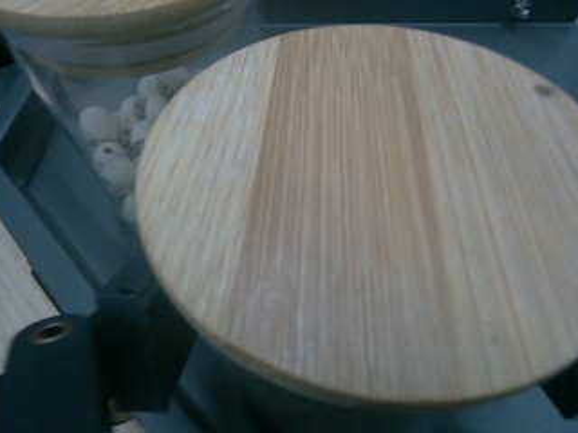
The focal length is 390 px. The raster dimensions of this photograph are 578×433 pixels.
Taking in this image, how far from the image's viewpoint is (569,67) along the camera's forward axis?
0.610 feet

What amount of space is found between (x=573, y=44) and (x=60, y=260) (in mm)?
251

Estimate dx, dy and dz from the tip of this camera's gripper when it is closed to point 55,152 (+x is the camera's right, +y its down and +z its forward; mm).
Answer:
(-108, -32, 49)

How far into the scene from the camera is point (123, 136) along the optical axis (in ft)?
0.323

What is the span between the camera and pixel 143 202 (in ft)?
0.140

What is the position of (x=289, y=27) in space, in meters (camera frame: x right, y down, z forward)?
(0.001, -0.104, 0.216)

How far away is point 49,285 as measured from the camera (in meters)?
0.109

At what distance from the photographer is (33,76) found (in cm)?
9.4

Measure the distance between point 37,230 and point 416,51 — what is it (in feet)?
0.382

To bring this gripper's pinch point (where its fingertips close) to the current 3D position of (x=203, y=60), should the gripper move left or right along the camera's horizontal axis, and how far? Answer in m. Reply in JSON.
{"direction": "left", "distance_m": 0.033}

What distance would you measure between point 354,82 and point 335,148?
1.3 centimetres

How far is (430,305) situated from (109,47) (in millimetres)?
74

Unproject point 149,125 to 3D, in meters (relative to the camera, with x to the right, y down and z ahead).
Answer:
(-0.033, -0.022, 0.094)

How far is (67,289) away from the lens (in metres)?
0.108

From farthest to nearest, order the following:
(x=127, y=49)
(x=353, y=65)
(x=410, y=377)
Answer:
(x=127, y=49) > (x=353, y=65) > (x=410, y=377)

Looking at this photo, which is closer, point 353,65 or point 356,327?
point 356,327

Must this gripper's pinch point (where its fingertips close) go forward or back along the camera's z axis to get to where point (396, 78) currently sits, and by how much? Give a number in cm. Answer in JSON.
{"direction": "back", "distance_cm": 5.8}

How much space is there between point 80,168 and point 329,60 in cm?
13.3

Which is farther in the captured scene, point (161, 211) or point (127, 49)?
point (127, 49)

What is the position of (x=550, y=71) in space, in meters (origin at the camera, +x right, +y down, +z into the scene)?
(0.128, -0.071, 0.185)

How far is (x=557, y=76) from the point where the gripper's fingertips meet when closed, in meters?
0.154

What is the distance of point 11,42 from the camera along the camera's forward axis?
8.2 cm

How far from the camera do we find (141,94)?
8.7cm

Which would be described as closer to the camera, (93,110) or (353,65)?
(353,65)

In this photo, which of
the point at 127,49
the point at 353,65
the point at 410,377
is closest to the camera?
the point at 410,377

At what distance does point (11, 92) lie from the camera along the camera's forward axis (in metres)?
0.153
